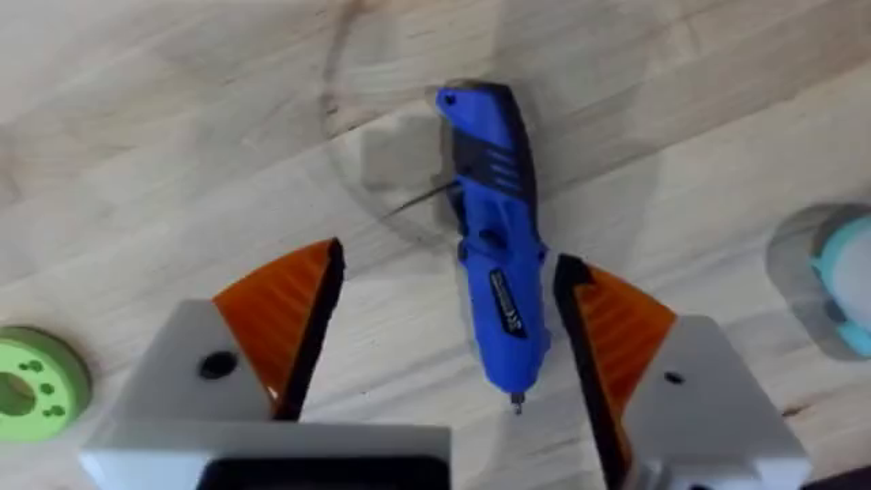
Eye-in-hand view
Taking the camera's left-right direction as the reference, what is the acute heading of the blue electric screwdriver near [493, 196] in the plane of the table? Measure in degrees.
approximately 79 deg
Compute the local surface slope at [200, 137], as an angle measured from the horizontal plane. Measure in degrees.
approximately 0 deg
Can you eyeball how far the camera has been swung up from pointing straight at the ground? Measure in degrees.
approximately 20 deg
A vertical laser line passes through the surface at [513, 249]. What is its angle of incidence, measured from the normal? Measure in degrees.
approximately 11 deg
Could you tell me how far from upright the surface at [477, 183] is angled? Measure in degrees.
approximately 73 deg
